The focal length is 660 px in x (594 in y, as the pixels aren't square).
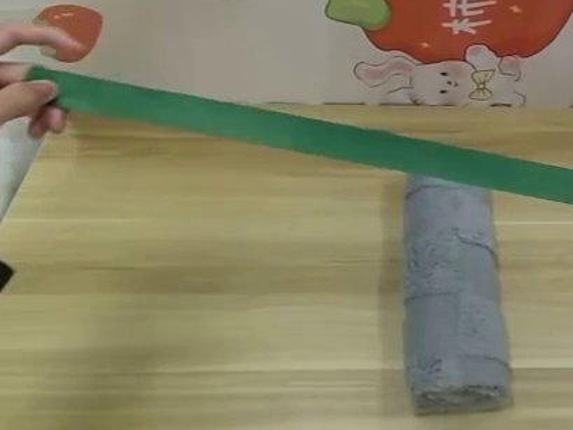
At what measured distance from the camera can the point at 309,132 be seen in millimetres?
412

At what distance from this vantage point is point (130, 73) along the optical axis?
77.6cm

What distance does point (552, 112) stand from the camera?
0.773m

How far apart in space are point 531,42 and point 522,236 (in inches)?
9.56

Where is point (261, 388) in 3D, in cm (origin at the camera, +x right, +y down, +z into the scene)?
(-1.7, 17.1, 66.9)

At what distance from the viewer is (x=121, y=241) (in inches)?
31.18

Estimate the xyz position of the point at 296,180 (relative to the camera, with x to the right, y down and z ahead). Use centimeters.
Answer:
(1.1, -4.4, 78.6)

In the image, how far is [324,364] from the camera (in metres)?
0.665

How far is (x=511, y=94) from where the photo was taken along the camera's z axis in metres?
0.775

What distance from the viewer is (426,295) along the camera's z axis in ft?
1.965

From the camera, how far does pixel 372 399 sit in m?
0.639

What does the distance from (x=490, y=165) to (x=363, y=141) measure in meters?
0.081

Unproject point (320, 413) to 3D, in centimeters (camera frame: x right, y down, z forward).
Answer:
(3.6, 19.3, 64.4)

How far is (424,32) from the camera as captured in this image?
706mm

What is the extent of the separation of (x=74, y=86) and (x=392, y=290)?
0.383 m
